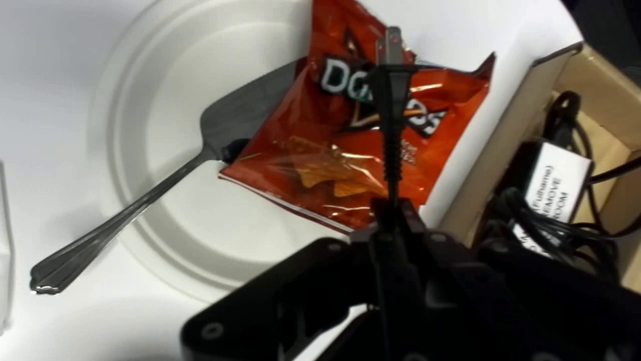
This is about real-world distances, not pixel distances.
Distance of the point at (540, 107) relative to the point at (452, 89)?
8.2 centimeters.
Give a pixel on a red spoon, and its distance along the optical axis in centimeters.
Not in the image.
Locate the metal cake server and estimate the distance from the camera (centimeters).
(241, 113), 24.9 centimeters
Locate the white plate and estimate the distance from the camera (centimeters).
(173, 100), 24.2 centimeters
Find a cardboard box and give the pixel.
(516, 130)
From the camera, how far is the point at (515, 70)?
29.5 centimeters.
